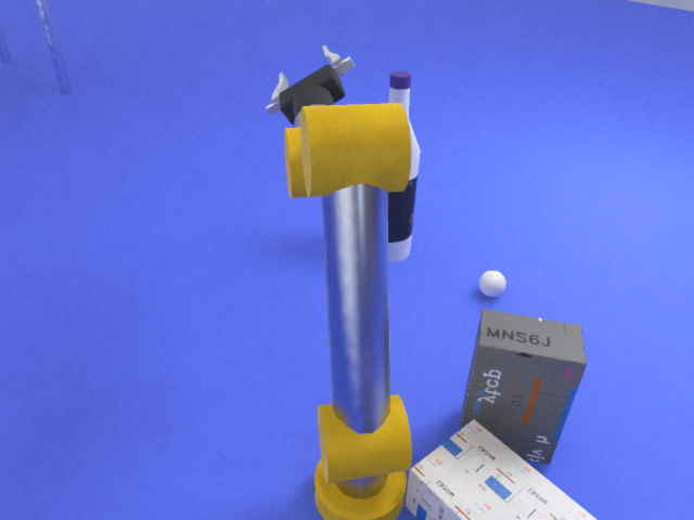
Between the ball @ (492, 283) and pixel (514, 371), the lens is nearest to pixel (514, 371).
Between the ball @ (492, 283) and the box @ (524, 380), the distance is 29.6 cm.
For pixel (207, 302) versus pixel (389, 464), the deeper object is pixel (207, 302).
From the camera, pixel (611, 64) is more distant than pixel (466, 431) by 136.4 cm.
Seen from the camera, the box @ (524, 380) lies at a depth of 56.3 cm.
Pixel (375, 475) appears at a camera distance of 52.3 cm.
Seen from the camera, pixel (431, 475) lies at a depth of 54.2 cm.
